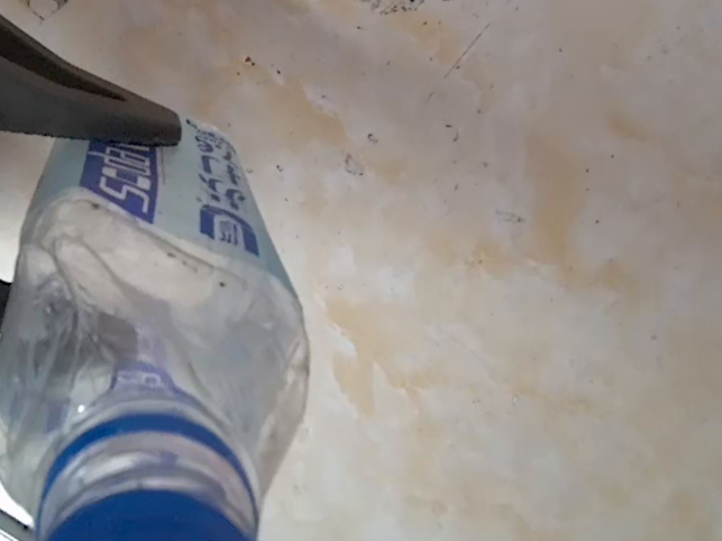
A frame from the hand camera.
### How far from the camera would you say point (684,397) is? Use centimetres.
38.6 cm

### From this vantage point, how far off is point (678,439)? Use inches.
15.3 in

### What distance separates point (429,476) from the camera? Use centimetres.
35.6 cm

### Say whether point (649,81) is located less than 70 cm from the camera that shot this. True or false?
true

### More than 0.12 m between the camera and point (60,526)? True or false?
false

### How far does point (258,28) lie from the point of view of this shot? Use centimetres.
29.2 cm

